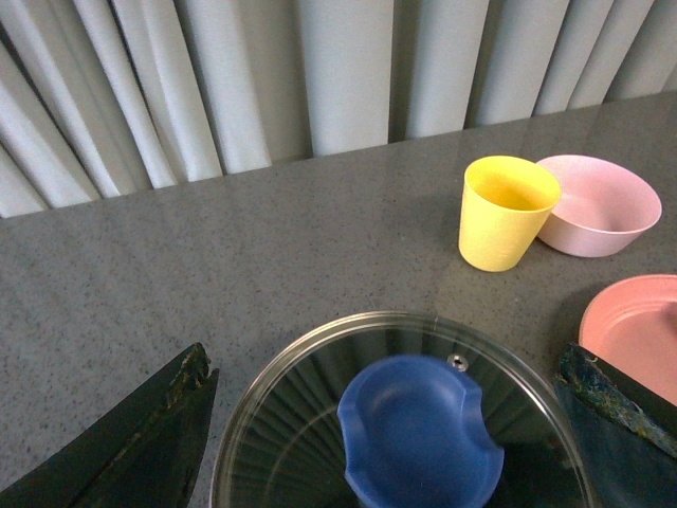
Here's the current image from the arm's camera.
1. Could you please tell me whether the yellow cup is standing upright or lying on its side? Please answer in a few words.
Standing upright
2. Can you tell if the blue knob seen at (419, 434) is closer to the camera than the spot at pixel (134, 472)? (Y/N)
N
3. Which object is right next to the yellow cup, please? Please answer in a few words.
The light pink bowl
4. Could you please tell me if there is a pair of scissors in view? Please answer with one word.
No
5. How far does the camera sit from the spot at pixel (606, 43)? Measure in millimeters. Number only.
541
